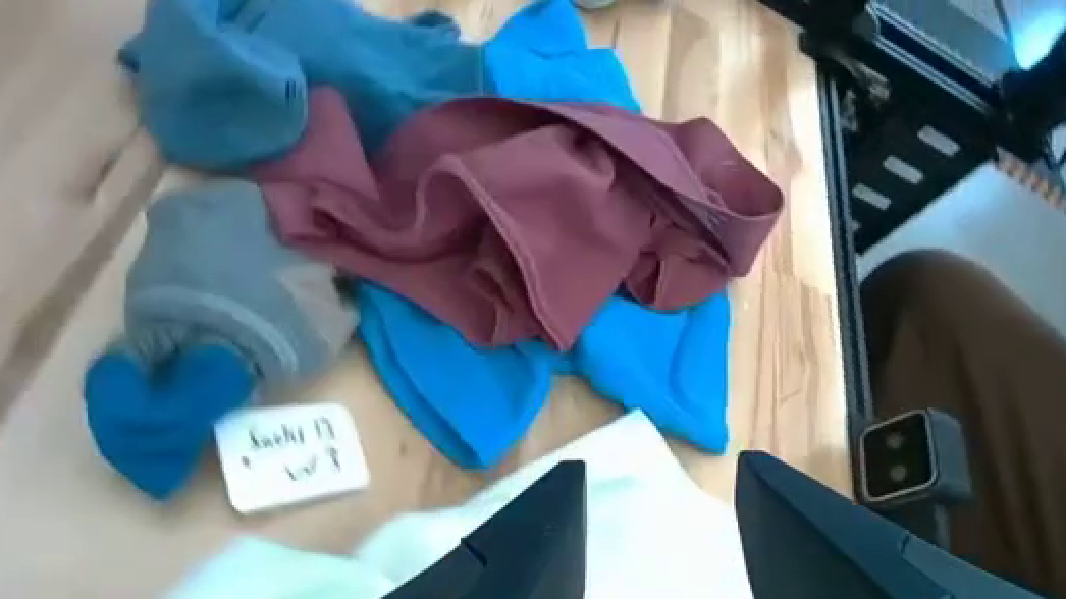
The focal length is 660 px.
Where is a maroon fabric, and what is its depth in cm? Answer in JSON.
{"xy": [524, 204], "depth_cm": 27.0}
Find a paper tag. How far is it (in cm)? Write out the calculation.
Pixel: (290, 447)
Endpoints: (282, 407), (301, 499)
Span in the image = √((301 − 282)² + (499 − 407)²) = 94 px
True span ≈ 3.7 cm
Distance = focal length × true span ÷ span in the image = 660 × 3.7 ÷ 94 = 26.0 cm
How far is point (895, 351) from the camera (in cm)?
69.7
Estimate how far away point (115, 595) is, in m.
0.211
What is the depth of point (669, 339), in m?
0.338
